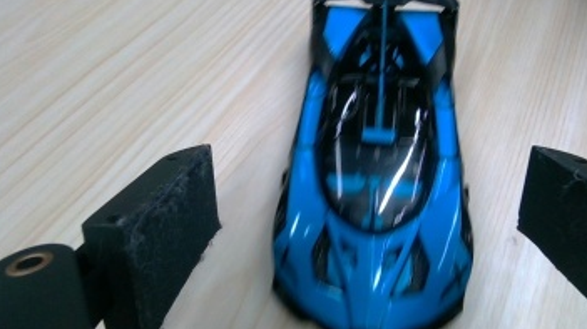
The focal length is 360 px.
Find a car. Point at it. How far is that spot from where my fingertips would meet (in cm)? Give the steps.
Where the fingertips would meet: pixel (367, 162), depth ~ 11.4 cm
Car: pixel (373, 242), depth ~ 12.4 cm
Ahead = object depth - fingertip depth = 12.4 - 11.4 = 1.0 cm
Right of the fingertips ~ 0.3 cm
Down from the fingertips ~ 2.8 cm
Distance = sqrt(ahead**2 + right**2 + down**2) = sqrt(1.0**2 + 0.3**2 + 2.8**2) = 3.0 cm
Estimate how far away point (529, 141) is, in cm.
16.7
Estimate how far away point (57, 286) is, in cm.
5.3
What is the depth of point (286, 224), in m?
0.127
